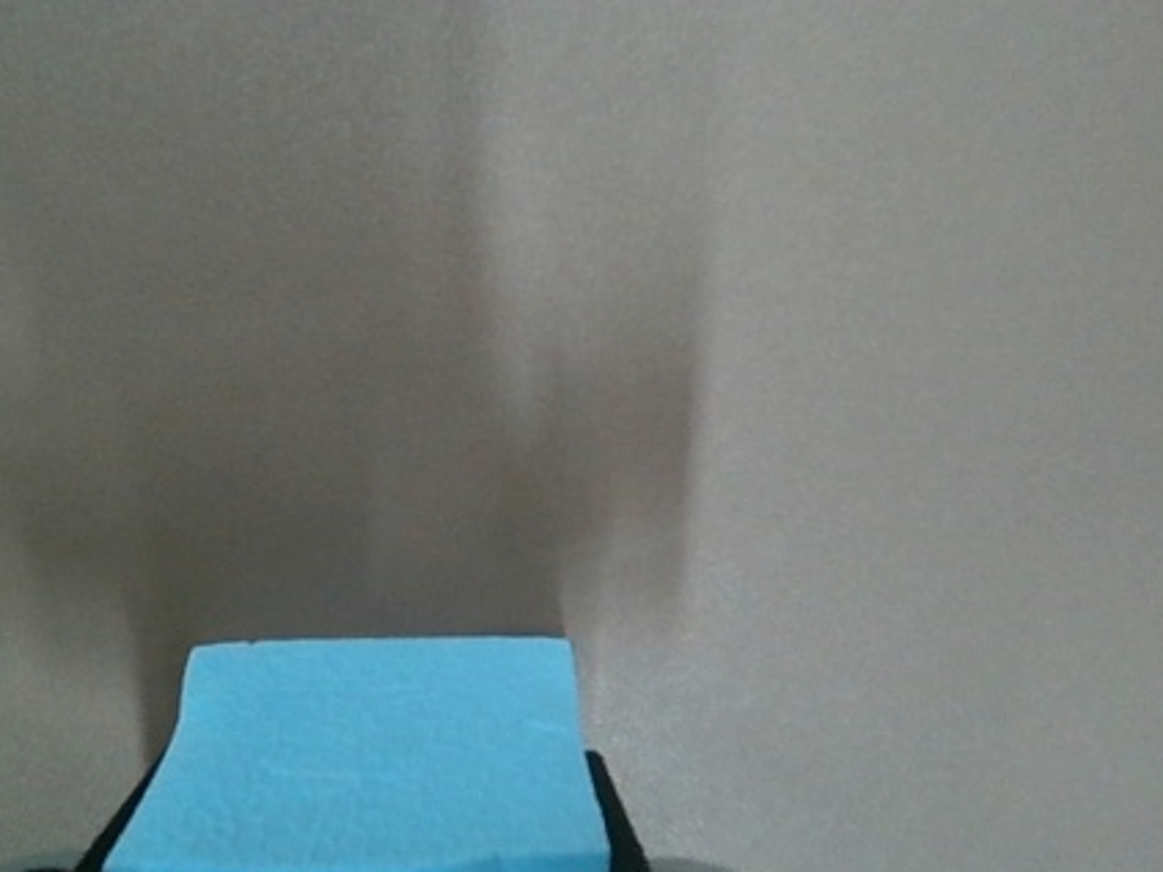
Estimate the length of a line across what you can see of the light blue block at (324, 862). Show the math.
Real span: about 5.4 cm
Opposite edges: (108, 862), (606, 862)
Span in pixels = 606 - 108 = 498 px
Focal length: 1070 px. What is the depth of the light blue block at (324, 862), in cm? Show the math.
Depth = focal length * real span / span in pixels = 1070 * 5.4 / 498 = 11.6 cm
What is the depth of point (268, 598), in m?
0.17
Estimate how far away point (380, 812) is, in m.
0.12
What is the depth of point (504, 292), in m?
0.16
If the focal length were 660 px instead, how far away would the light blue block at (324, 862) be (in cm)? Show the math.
Depth = focal length * real span / span in pixels = 660 * 5.4 / 498 = 7.2 cm
